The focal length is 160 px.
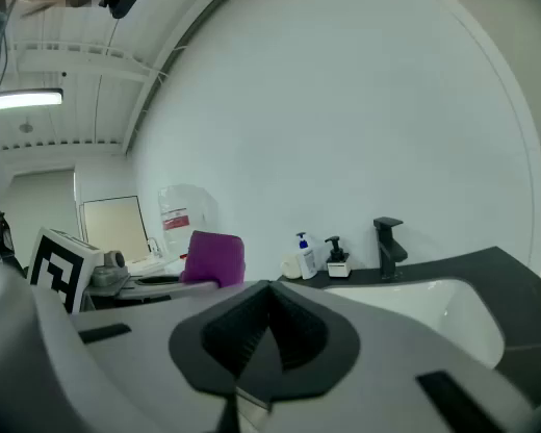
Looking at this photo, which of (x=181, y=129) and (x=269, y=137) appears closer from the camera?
(x=269, y=137)

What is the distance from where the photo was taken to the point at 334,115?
48.1 cm

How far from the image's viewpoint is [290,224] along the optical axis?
0.669 meters

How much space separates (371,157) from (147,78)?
7.494 ft

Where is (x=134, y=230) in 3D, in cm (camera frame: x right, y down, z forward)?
(-223.5, 27.3, 211.8)

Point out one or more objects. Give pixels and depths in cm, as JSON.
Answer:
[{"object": "small black-pump soap dispenser", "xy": [333, 258], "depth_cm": 54.3}, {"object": "blue pump", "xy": [304, 255], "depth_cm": 58.0}, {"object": "black faucet", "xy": [389, 245], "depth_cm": 38.3}]

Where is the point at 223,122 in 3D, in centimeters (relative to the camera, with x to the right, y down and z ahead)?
(-27.0, -53.4, 78.2)

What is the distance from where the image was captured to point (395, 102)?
356mm

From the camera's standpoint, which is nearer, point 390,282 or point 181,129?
point 390,282

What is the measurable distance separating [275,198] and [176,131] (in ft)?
3.696

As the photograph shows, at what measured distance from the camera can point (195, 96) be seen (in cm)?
90.0

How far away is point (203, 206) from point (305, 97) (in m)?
0.872

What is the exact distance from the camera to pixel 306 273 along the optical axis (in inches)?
22.96

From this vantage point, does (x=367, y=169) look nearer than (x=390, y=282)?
No

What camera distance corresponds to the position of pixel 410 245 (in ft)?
1.401

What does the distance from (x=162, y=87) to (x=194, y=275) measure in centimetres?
217.1

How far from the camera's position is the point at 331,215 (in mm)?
568

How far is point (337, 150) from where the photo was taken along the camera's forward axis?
50.6 cm
